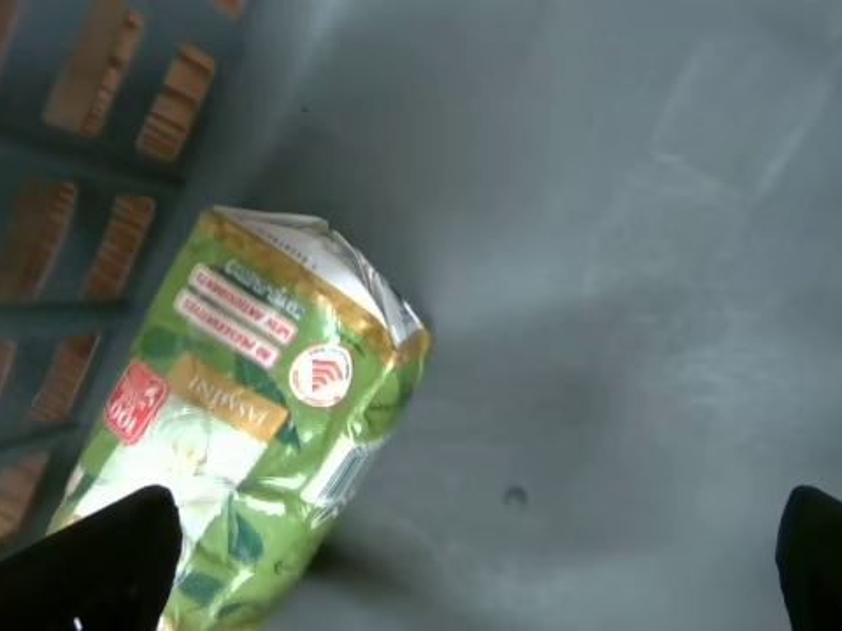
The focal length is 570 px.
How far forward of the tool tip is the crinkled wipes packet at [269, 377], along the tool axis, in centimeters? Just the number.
3.0
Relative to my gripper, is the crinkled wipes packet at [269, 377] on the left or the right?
left
